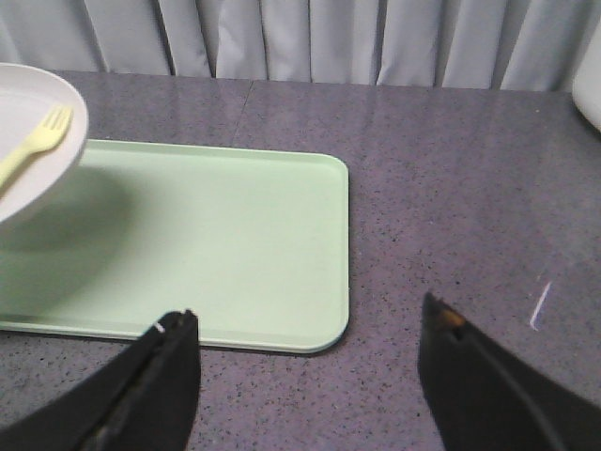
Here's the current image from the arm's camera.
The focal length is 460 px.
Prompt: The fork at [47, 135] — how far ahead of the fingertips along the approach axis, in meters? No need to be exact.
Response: 0.28 meters

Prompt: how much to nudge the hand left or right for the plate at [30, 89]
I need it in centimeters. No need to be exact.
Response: 24 centimeters to the left

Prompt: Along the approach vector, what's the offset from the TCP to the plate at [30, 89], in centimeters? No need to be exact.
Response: 33 centimeters

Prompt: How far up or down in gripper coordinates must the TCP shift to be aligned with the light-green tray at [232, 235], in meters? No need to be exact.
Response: 0.10 meters down

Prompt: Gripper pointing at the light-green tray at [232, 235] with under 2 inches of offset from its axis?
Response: no

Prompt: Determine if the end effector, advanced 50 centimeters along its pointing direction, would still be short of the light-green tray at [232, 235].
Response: no

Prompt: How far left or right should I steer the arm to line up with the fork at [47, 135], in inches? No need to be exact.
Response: 8 inches to the left

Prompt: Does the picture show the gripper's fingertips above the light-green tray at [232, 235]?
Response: no

